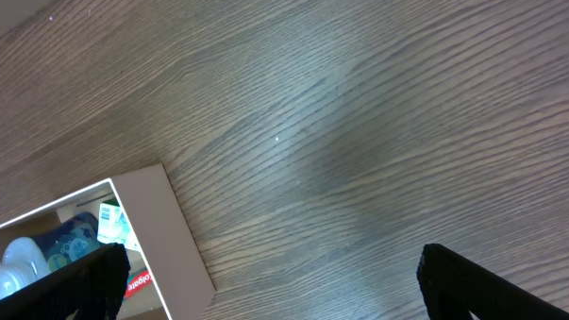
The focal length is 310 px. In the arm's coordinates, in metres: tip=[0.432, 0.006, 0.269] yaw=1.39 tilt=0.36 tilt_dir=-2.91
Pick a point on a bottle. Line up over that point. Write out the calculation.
Bottle: at (38, 254)
Spot straight below the gripper: (304, 155)
Gap right in the picture ≈ -0.282 m
Gap up in the picture ≈ -0.104 m
Picture right, in the arm's axes = (cos(yaw), sin(yaw)) = (cos(1.39), sin(1.39)) = (0.180, 0.984)
Picture up, in the arm's axes = (-sin(yaw), cos(yaw)) = (-0.984, 0.180)
Move = gap right × picture right + gap up × picture up = -0.282 × (0.180, 0.984) + (-0.104) × (-0.984, 0.180) = (0.052, -0.296) m
New position = tip + move = (0.432, 0.006) + (0.052, -0.296) = (0.484, -0.290) m
Length of the move = √(0.052² + (-0.296)²) = 0.301 m
Lined up already (within 0.02 m)? 0.301 ≥ 0.02, so no
